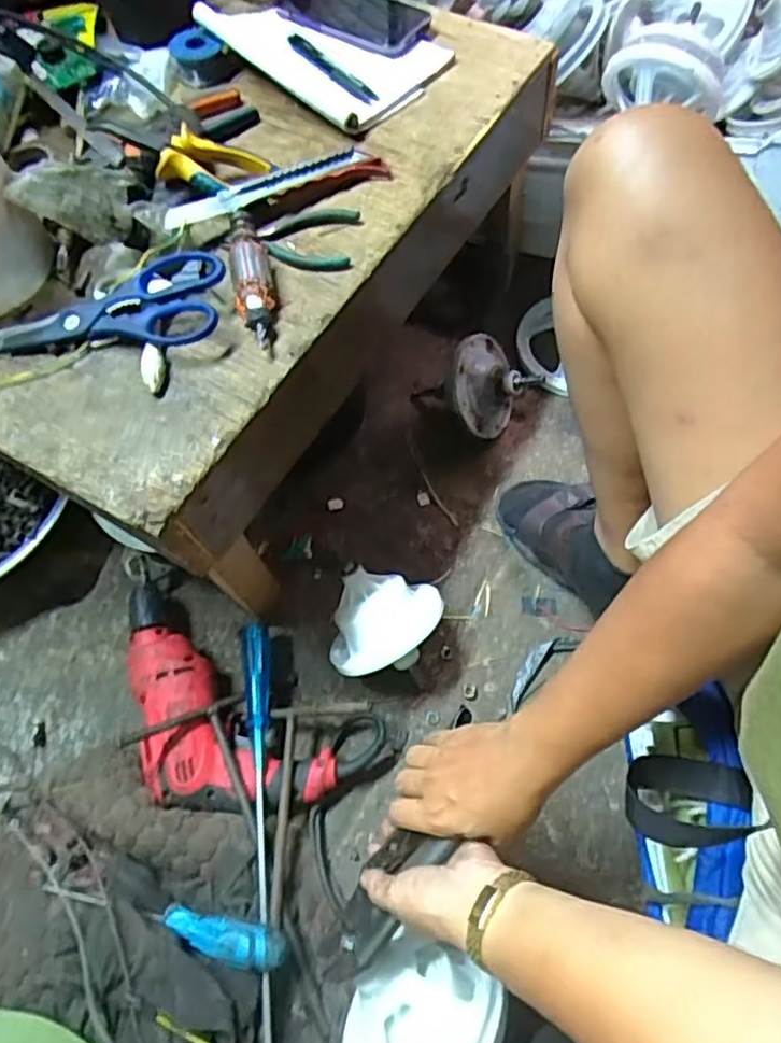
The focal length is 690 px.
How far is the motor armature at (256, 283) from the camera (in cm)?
56.1
